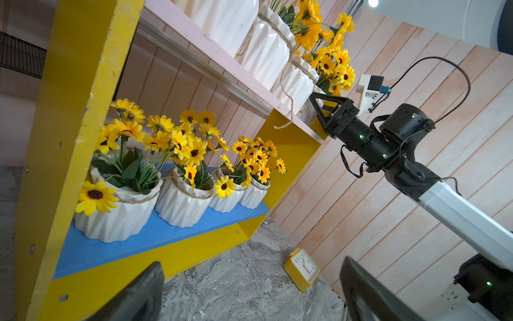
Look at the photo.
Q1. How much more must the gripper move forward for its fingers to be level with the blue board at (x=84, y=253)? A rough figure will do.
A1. About 0.08 m, forward only.

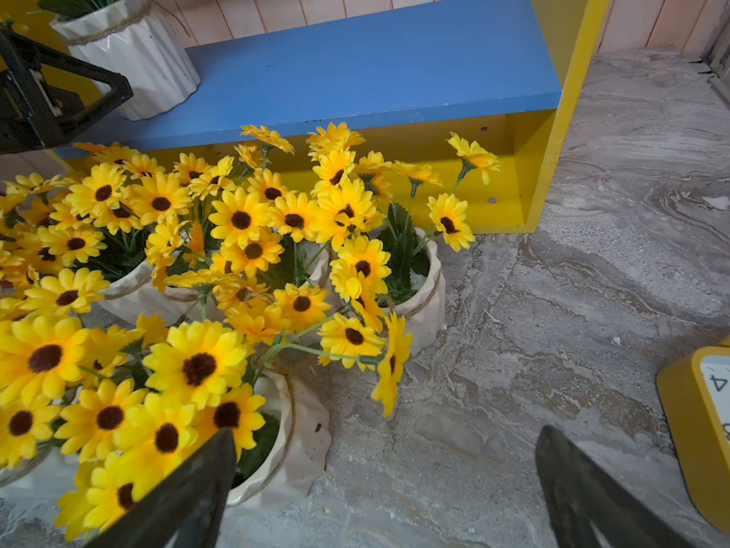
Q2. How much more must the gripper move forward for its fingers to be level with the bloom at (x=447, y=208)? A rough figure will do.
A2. About 0.14 m, forward only.

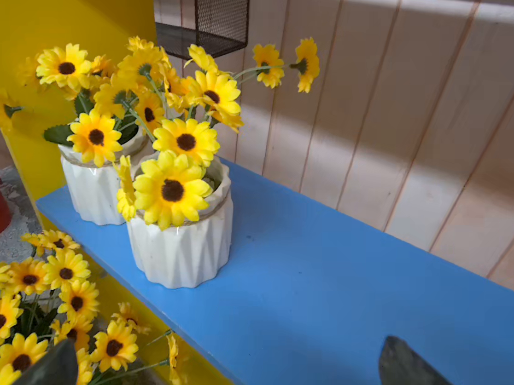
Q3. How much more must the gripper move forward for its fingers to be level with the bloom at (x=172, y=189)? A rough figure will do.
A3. About 0.08 m, forward only.

